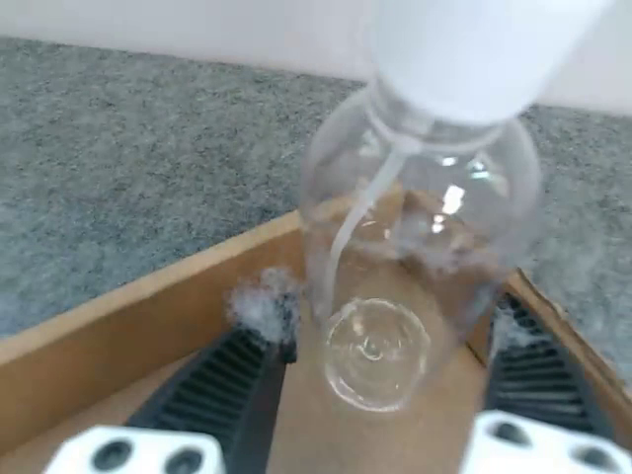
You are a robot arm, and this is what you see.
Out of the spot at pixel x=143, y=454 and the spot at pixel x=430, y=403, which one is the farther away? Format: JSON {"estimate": "spot at pixel x=430, y=403"}
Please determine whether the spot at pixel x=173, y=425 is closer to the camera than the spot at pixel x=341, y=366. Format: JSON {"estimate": true}
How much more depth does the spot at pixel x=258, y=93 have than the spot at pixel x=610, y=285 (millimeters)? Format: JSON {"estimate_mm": 66}
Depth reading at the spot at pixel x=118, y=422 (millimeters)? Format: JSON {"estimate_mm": 135}
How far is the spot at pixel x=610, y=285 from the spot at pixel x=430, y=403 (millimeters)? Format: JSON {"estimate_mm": 80}
